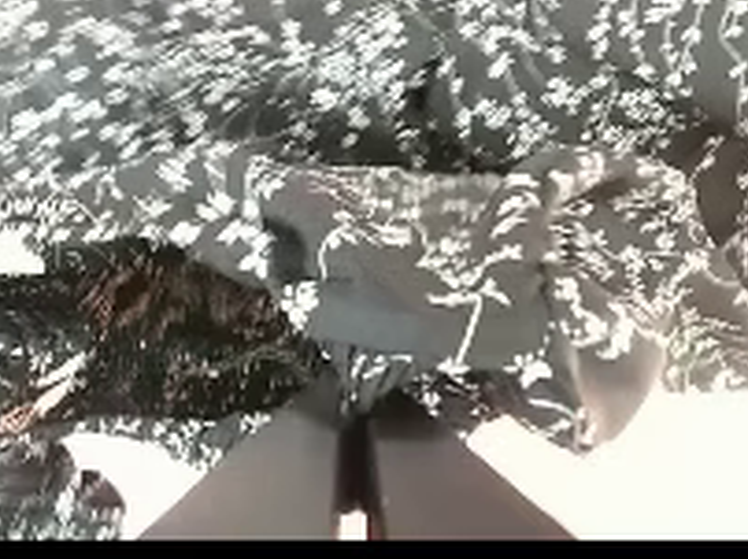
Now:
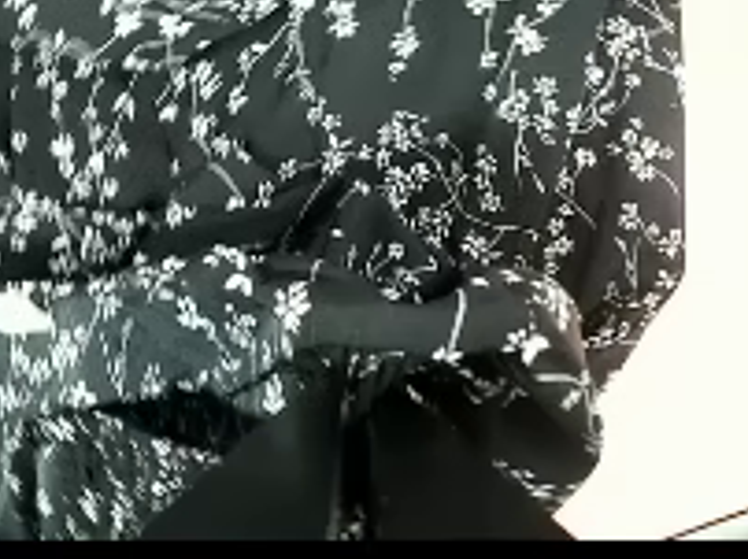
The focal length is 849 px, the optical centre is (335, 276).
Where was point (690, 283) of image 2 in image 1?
out of view
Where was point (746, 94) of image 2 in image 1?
out of view
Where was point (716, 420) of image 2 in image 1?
out of view
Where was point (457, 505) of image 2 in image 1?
on the gripper
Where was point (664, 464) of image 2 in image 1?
out of view
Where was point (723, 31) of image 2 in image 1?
out of view
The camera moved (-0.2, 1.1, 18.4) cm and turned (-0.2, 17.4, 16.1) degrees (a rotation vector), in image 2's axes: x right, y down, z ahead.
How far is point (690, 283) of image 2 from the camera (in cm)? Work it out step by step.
Same point in image 1: out of view, so can't triangulate
Depth by eye ≈ 30.6 cm
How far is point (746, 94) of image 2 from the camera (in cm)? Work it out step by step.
Same point in image 1: out of view, so can't triangulate
Depth by eye ≈ 30.4 cm
